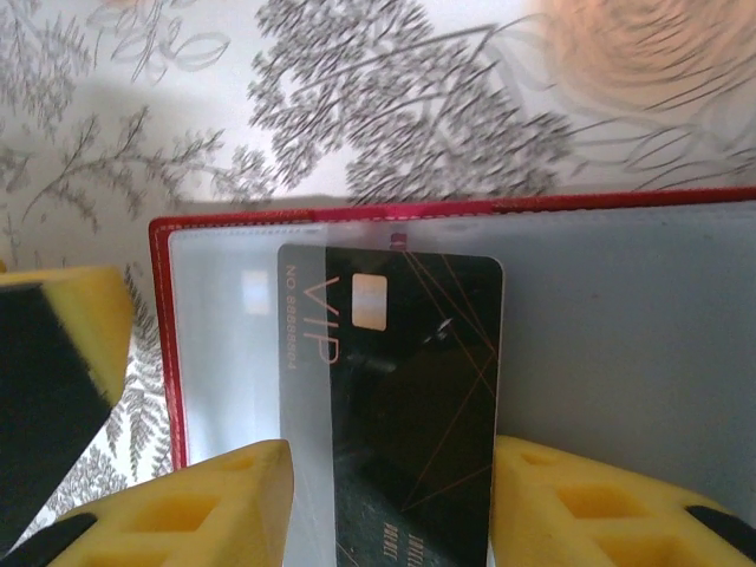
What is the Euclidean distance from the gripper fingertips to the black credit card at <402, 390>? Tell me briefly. My estimate: 1.4 cm.
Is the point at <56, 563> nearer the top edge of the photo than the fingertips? No.
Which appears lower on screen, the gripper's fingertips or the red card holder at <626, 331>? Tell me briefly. The gripper's fingertips are lower in the picture.
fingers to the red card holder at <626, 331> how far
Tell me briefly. 5.2 cm in a straight line.
